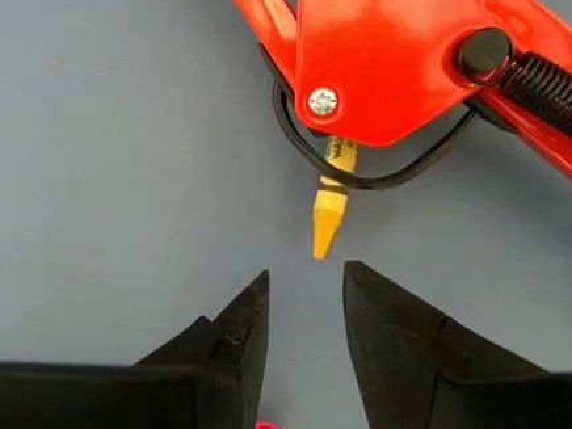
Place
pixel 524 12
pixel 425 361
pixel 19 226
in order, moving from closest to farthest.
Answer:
pixel 425 361 → pixel 524 12 → pixel 19 226

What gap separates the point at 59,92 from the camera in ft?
0.41

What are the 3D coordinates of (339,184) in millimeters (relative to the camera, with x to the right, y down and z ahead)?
(13, -8, 109)

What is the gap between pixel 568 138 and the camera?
3.85 inches

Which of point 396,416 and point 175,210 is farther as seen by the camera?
point 175,210

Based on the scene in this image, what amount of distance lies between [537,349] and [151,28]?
0.487ft

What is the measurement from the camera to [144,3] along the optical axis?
0.12 metres

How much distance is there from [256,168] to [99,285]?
0.06 meters

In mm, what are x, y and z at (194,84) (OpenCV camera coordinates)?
(-28, -39, 126)

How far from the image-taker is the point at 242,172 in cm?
12.5

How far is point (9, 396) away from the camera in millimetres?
34

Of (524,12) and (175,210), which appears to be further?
(175,210)

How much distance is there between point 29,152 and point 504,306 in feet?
0.49

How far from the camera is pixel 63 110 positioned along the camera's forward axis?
0.12 metres

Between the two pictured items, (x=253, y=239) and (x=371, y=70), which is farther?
(x=253, y=239)

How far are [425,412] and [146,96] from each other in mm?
109

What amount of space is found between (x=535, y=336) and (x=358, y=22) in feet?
0.33

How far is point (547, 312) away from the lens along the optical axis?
0.421ft

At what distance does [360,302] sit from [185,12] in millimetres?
99

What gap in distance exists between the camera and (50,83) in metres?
0.12

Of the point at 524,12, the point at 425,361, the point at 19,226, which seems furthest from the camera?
the point at 19,226

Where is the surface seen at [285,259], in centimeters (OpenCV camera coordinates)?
(-0.1, 1.3, 12.5)

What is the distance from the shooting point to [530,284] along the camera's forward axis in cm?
12.8
